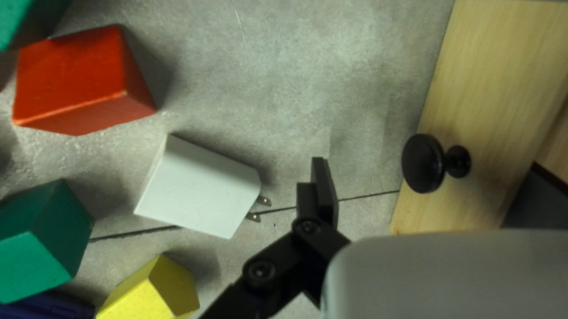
Does the black knob stretch wider than 6.5 cm? Return a boolean. -> False
Planning a pinch grasp: is the white plug block near (202, 188) narrower than the 2 cm finger gap? Return a boolean. -> False
In terms of distance to the camera, which is greater: the red block near (81, 89) or the black knob? -> The black knob
what depth is the green block near (46, 221) at
In cm, please. -> Around 13.7 cm
